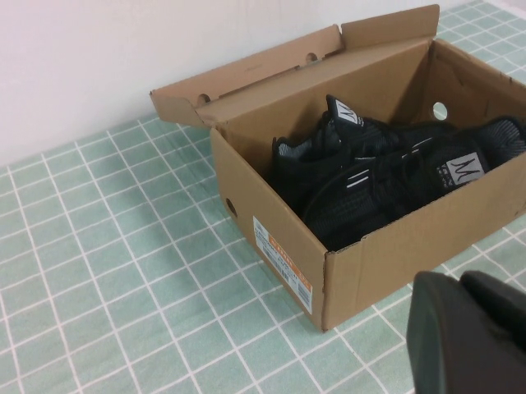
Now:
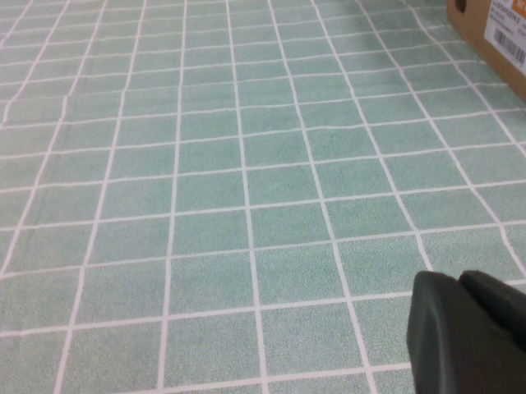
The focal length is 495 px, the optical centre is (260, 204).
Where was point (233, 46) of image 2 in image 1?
[52, 297]
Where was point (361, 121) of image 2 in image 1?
[186, 370]
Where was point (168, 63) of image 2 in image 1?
out of view
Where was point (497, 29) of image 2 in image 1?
[264, 248]
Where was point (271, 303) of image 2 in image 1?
out of view
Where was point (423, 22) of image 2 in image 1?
[208, 218]
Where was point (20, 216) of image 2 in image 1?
out of view
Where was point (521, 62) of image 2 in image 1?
[287, 279]
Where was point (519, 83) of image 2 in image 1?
[290, 290]
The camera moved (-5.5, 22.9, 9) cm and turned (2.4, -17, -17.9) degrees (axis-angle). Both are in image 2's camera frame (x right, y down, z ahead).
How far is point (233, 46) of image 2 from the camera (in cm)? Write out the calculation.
In image 1: (52, 297)
Lens distortion: small
With the camera's turn undone = (52, 297) rotated by (-2.4, 17, 17.9) degrees = (187, 268)
Shift in y = 268 − 46 = 222 px
Pixels from centre = 268 − 204 = 64 px
Depth = (focal length × move down − pixels from centre × move ahead) ÷ shift = (495 × 22.9 − 64 × 9) ÷ 222 = (11335.5 − 576) ÷ 222 = 10759.5 ÷ 222 = 48.5 cm
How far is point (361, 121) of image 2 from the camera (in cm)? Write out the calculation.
In image 1: (186, 370)
Lens distortion: small
With the camera's turn undone = (186, 370) rotated by (-2.4, 17, 17.9) degrees = (281, 382)
Shift in y = 382 − 121 = 261 px
Pixels from centre = 382 − 204 = 178 px
Depth = (focal length × move down − pixels from centre × move ahead) ÷ shift = (495 × 22.9 − 178 × 9) ÷ 261 = (11335.5 − 1602) ÷ 261 = 9733.5 ÷ 261 = 37.3 cm
